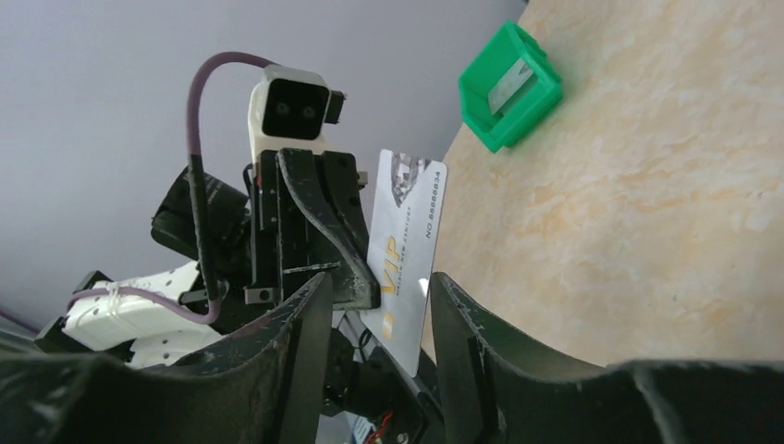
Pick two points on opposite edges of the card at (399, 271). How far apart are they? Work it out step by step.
Actual size ≈ 8.2 cm
Endpoints: (390, 350), (414, 159)
Apparent size = √((414 - 390)² + (350 - 159)²) = 193 px
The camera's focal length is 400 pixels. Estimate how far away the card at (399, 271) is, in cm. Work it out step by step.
Distance = focal length × actual size / apparent size = 400 × 8.2 / 193 = 17.0 cm
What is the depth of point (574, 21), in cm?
59.0
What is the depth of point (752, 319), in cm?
24.1
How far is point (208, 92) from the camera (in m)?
0.686
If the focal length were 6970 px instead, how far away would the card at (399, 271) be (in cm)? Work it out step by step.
Distance = focal length × actual size / apparent size = 6970 × 8.2 / 193 = 296.1 cm
